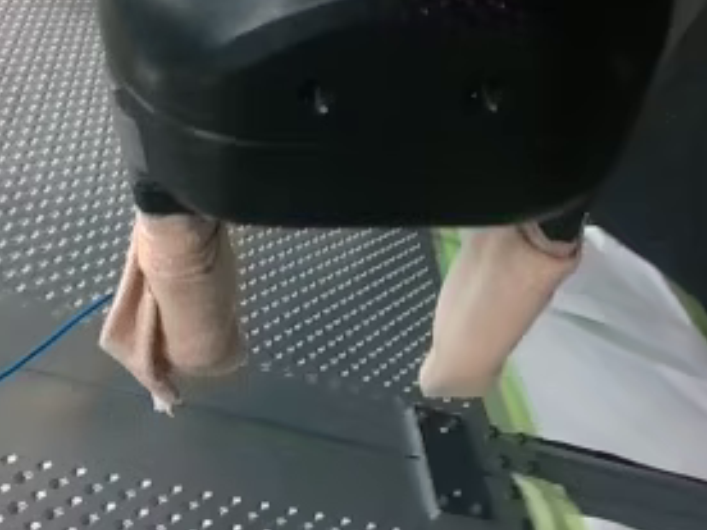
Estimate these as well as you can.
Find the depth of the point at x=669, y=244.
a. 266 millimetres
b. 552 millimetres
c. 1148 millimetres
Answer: c. 1148 millimetres
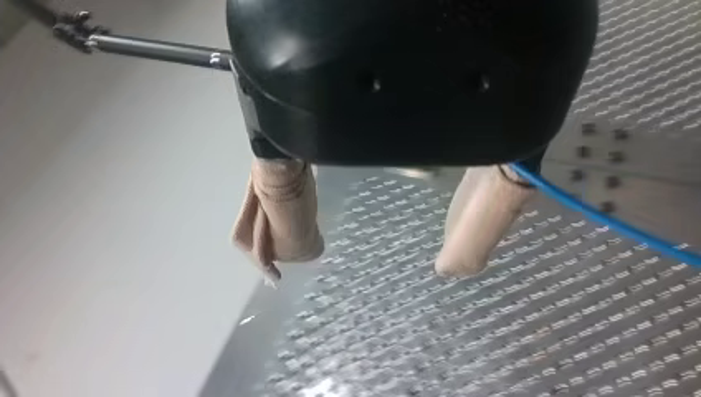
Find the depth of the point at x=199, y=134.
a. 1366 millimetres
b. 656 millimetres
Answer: b. 656 millimetres
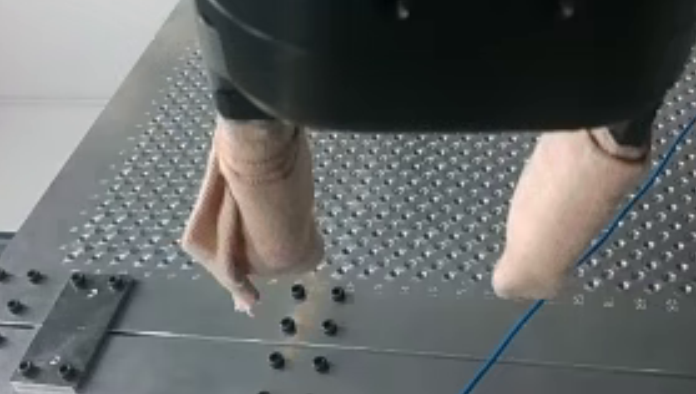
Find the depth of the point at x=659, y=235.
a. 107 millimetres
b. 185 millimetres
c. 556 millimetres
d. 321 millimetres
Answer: c. 556 millimetres
